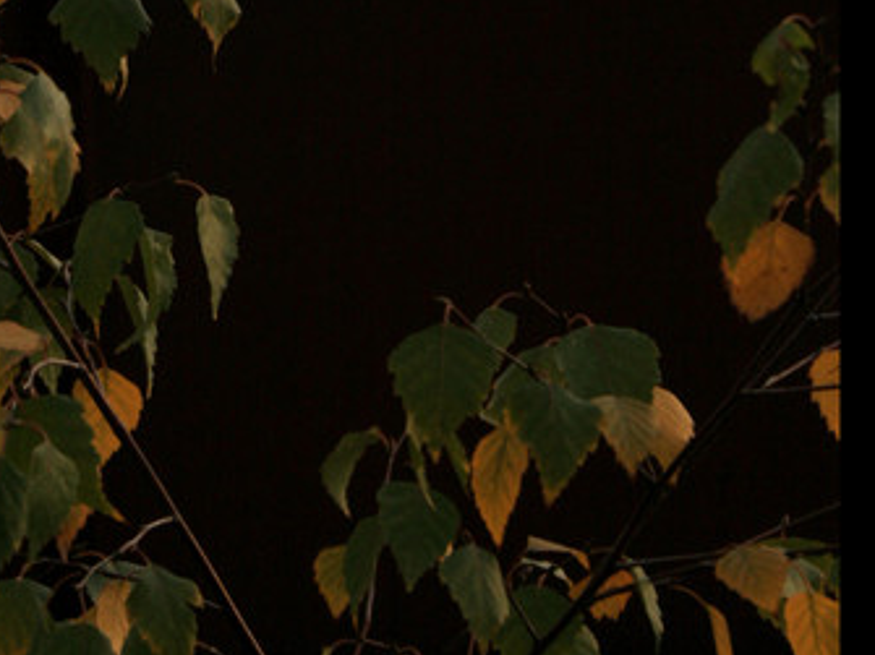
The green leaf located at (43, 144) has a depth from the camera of 106.4 cm.
